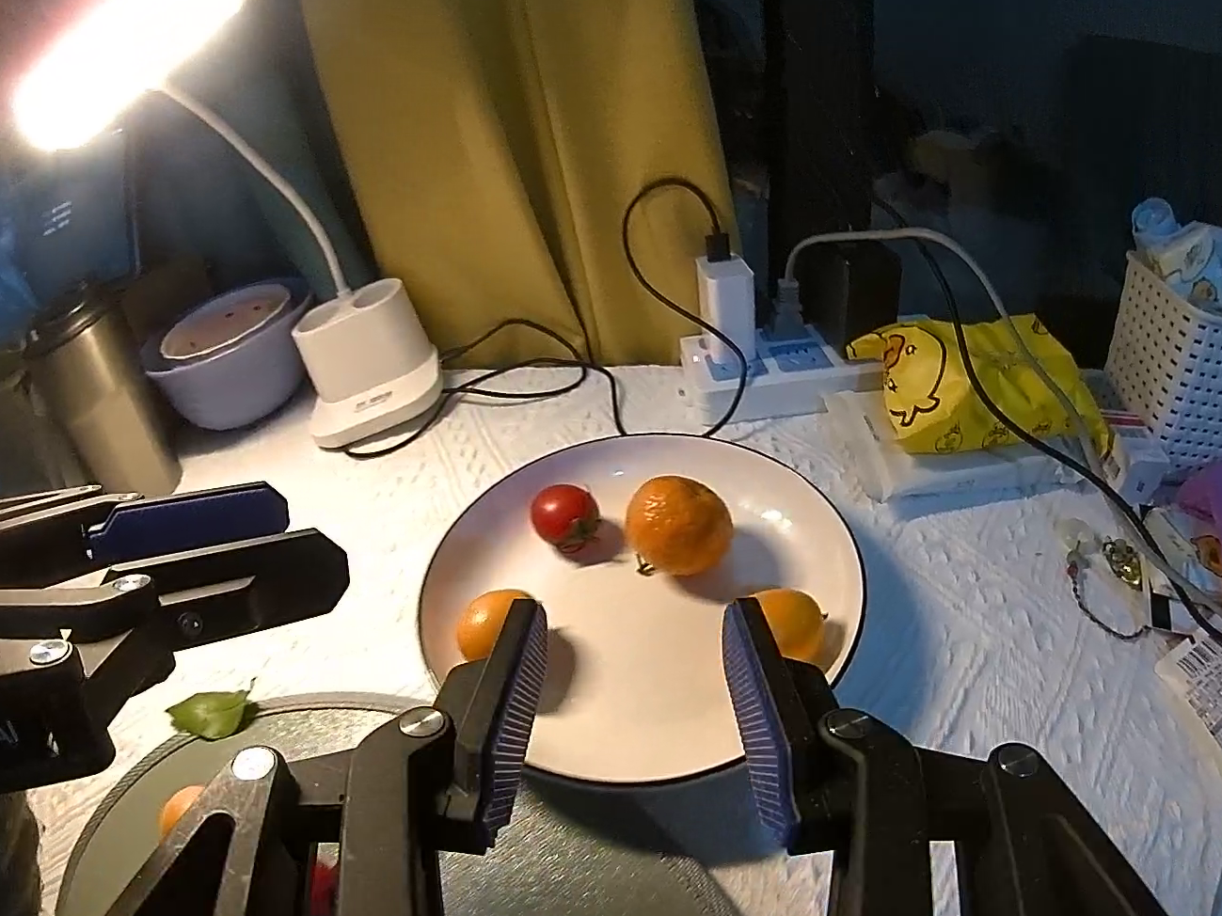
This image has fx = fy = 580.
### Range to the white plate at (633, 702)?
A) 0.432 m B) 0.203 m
B

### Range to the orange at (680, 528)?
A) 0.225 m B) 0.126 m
A

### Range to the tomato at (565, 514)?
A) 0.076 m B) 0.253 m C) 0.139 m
B

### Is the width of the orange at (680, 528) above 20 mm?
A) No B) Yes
B

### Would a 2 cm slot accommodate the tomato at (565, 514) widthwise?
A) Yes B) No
B

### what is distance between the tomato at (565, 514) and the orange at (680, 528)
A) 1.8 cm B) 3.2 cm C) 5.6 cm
C

